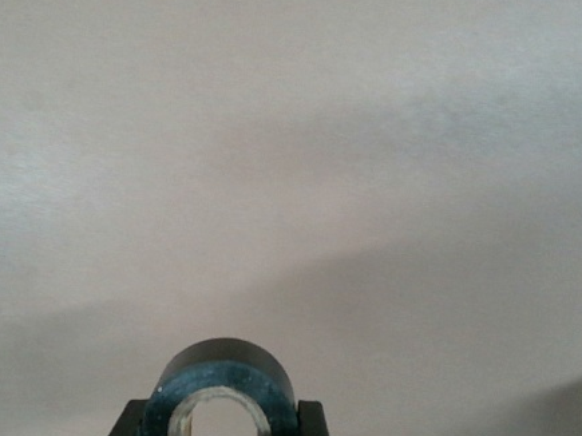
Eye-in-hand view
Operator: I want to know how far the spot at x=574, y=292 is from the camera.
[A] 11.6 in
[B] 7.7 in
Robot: A
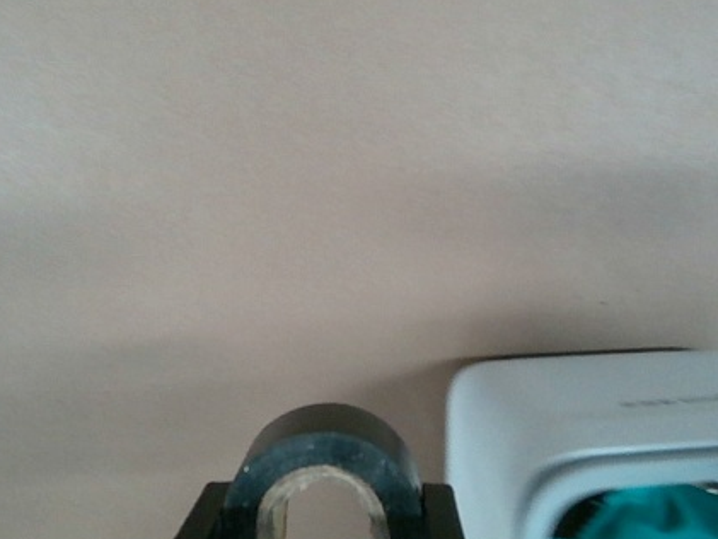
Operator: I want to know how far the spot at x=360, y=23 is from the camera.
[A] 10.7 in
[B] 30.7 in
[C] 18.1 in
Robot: A
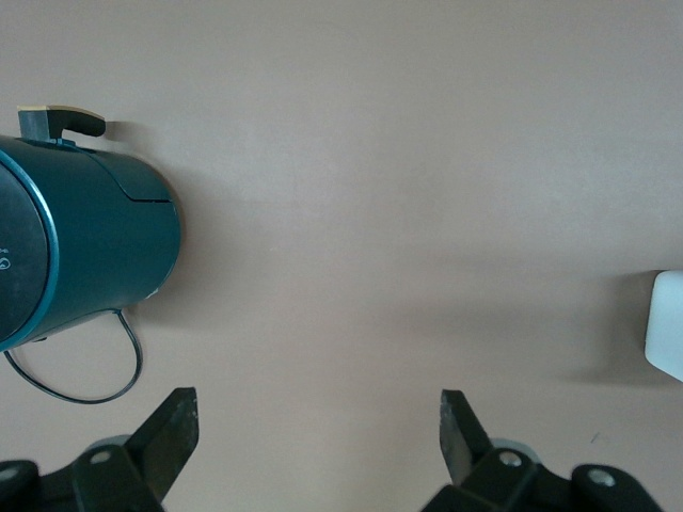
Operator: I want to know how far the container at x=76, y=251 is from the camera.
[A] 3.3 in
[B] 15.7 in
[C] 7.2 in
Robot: B
